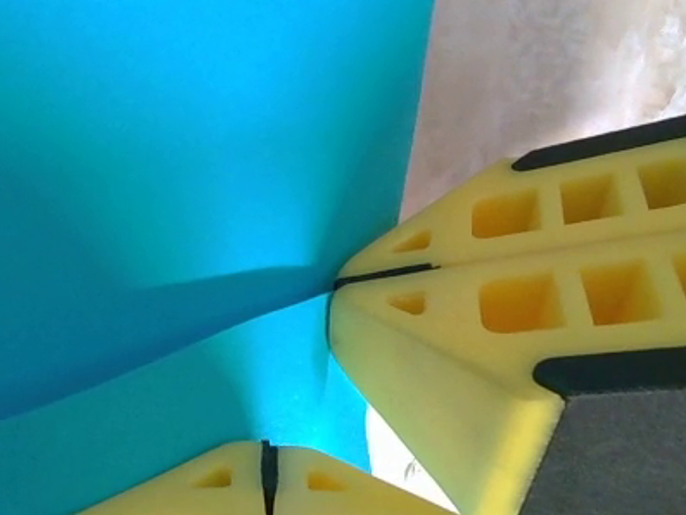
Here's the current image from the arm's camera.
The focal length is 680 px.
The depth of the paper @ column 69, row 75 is 2.7 inches.
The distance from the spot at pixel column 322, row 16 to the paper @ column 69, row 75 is 1.6 inches.
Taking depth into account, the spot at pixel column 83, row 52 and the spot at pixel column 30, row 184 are 0.6 inches apart.
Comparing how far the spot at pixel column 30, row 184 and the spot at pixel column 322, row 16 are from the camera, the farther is the spot at pixel column 322, row 16.
